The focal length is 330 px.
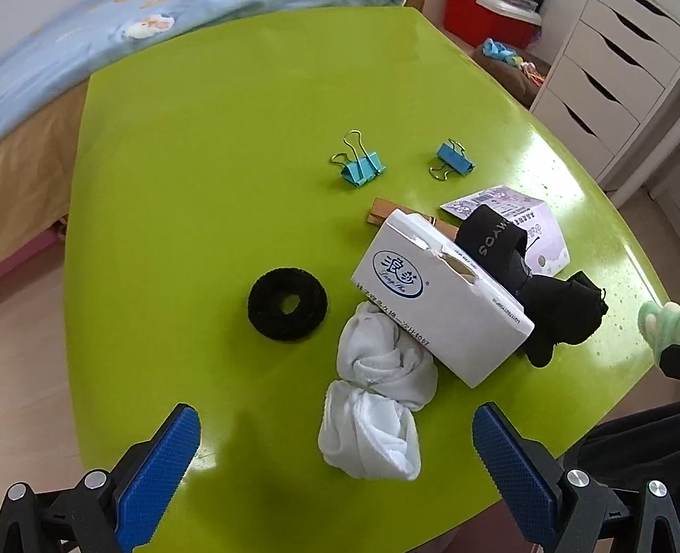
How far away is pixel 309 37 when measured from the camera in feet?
1.039

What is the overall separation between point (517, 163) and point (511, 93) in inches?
43.59

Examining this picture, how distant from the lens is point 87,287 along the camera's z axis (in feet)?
0.525

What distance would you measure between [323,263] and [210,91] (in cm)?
21.3

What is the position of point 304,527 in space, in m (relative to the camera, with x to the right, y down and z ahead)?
(-0.015, 0.107, 0.112)

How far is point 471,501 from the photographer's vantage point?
0.119m

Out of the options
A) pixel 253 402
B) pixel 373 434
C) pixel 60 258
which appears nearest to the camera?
pixel 373 434

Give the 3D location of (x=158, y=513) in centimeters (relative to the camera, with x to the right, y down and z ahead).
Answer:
(-5.1, 6.4, 6.4)

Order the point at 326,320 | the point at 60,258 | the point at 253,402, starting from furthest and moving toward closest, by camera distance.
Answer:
the point at 60,258 → the point at 326,320 → the point at 253,402

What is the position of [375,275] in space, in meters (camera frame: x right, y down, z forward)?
(0.013, 0.000, 0.122)

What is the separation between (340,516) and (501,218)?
0.154 metres

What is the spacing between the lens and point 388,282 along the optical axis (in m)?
0.120

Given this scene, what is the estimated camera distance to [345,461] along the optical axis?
0.101 metres

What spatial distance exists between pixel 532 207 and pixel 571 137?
0.955 metres

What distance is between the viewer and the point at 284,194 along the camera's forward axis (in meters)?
0.193

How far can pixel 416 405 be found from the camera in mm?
116

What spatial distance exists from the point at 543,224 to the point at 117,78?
0.465 meters

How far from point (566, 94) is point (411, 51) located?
2.641ft

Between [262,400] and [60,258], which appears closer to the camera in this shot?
[262,400]

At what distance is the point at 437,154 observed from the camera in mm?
218

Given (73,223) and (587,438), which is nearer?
(73,223)

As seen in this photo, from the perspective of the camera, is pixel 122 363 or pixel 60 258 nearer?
pixel 122 363

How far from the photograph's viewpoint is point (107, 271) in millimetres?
164
